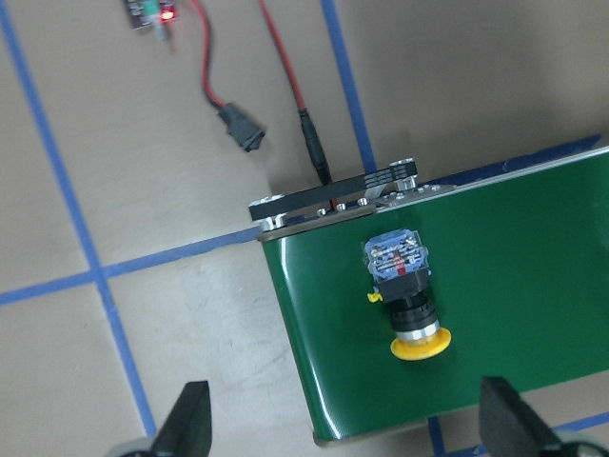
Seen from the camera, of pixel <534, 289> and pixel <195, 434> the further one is pixel <534, 289>.
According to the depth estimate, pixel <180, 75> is 13.4 inches from the camera.
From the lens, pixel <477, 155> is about 14.0 inches away.
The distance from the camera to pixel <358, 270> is 11.6 inches.
